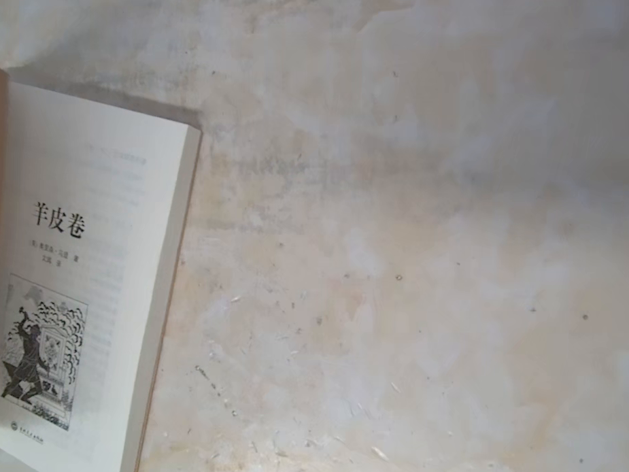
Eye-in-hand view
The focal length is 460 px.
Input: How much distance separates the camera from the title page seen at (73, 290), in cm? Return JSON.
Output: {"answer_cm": 27.7}
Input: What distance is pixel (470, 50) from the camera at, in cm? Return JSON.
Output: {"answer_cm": 21.2}
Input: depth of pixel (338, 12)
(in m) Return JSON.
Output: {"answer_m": 0.232}
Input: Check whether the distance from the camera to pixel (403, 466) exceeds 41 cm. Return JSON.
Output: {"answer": false}
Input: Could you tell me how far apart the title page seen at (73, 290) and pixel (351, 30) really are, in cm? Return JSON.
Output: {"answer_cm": 21.0}
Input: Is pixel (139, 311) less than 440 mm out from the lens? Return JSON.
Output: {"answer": true}
